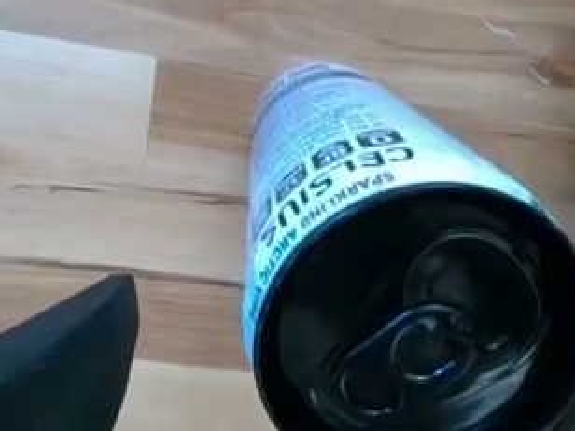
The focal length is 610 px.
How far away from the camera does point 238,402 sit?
284 mm

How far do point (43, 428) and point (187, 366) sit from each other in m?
0.209

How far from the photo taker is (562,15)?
0.232 m

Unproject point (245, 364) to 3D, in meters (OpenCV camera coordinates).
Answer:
(-0.019, 0.068, 0.278)

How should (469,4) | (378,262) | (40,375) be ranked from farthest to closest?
(469,4), (378,262), (40,375)

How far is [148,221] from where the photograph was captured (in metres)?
0.253

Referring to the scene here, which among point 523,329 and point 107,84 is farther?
point 107,84

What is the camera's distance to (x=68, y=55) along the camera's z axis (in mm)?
229

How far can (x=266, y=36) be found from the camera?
0.756 feet

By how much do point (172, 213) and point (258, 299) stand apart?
16.5cm

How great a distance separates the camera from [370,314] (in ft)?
0.312

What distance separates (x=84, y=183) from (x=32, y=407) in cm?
18.7

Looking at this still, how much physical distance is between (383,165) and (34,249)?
0.655 feet

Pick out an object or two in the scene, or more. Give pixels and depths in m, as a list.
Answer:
- black-topped can [411,334]: 0.094 m

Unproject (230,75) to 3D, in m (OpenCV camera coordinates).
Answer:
(-0.022, -0.054, 0.235)

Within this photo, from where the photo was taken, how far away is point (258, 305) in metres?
0.092

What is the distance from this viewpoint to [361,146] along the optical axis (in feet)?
0.347

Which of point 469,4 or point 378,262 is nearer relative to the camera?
point 378,262
